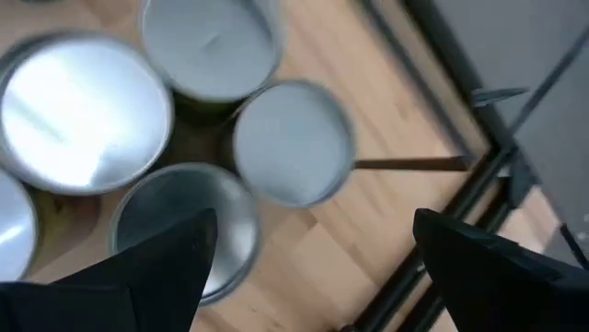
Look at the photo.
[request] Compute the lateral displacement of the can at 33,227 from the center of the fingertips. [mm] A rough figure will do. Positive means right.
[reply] -121
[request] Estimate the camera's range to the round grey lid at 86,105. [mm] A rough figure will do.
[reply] 129
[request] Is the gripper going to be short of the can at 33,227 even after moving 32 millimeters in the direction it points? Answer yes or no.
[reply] no
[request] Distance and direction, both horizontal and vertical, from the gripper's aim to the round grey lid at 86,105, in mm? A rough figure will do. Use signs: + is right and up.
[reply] -100, +36
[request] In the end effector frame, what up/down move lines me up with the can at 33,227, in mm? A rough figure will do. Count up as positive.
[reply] -12
